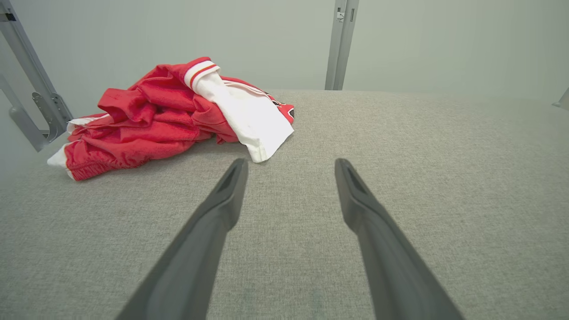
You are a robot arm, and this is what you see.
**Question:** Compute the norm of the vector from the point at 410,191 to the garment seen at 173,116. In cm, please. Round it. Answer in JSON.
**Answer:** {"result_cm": 27}

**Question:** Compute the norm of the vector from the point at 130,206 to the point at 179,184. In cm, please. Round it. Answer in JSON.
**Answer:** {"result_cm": 5}

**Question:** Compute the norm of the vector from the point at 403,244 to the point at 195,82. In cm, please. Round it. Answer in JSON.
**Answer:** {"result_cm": 24}

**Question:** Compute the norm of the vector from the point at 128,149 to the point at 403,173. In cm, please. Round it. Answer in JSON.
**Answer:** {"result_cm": 30}

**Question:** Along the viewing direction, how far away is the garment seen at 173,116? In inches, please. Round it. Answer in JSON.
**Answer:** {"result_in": 9}

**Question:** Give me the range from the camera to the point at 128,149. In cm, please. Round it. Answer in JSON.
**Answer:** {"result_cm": 22}

